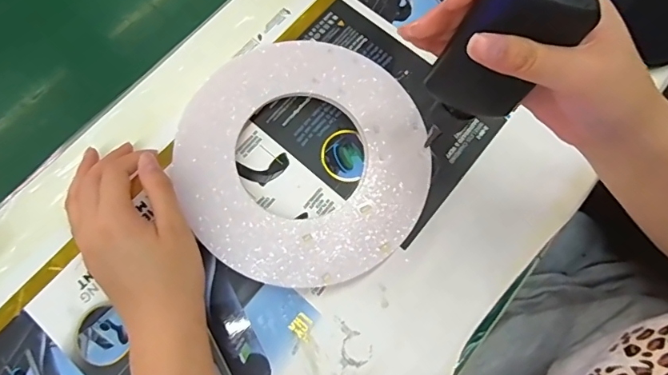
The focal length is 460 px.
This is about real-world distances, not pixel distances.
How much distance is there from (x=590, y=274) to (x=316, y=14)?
0.372m

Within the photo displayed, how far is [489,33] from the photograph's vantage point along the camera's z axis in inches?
9.11

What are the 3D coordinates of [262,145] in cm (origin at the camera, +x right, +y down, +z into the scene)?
(-6.0, -3.6, 37.4)

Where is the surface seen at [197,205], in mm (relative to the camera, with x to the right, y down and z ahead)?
(-103, 13, 340)

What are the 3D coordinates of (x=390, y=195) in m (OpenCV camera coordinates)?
(0.041, 0.005, 0.354)

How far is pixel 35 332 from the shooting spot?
32.9 cm

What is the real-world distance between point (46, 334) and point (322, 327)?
200 millimetres

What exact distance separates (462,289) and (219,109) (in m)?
0.234

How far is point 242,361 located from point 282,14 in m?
0.288

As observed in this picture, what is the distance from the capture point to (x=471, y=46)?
0.755ft

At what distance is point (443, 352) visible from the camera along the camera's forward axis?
1.139 feet

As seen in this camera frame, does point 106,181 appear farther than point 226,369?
No

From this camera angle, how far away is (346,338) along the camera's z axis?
342 mm

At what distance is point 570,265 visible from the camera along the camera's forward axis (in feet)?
1.637

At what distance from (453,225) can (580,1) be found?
0.197 m

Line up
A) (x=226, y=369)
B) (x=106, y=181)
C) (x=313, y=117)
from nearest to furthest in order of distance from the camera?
(x=106, y=181)
(x=226, y=369)
(x=313, y=117)

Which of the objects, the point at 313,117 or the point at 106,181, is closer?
the point at 106,181

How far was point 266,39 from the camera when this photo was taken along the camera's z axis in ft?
1.294

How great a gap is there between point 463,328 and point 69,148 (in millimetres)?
340

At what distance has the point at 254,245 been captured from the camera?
338 millimetres

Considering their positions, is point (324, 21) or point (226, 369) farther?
point (324, 21)

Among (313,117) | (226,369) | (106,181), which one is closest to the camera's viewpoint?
(106,181)

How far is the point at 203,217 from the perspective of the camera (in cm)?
33.8
